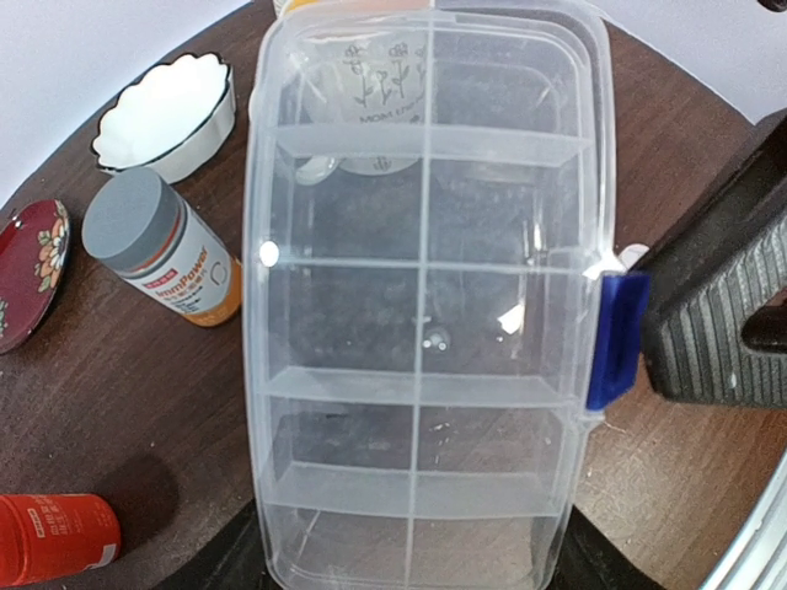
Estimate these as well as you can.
What's the lateral misalignment of the white scalloped bowl near column 170, row 122 relative to the jaws?
A. 218 mm to the left
B. 218 mm to the right
-> A
how far do the fingers have to go forward to get to the white scalloped bowl near column 170, row 122
A. 288 mm
B. 555 mm
-> A
From the end effector's own viewpoint, up or down to point at the white scalloped bowl near column 170, row 122?
A. up
B. down
-> A
